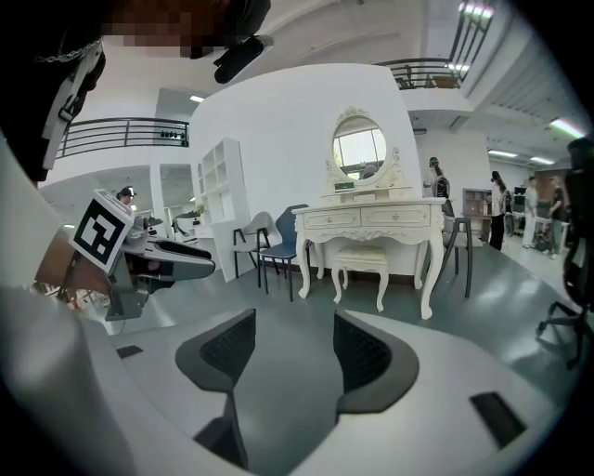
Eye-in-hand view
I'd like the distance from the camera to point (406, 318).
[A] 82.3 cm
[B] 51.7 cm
B
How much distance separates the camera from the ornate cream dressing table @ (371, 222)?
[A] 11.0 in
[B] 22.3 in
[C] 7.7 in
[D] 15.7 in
B
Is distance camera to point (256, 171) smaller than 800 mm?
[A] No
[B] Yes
A
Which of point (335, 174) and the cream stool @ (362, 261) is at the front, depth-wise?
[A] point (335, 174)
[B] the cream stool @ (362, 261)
B
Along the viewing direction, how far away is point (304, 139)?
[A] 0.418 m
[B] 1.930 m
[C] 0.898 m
C
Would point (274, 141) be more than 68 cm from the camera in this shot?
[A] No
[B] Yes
B
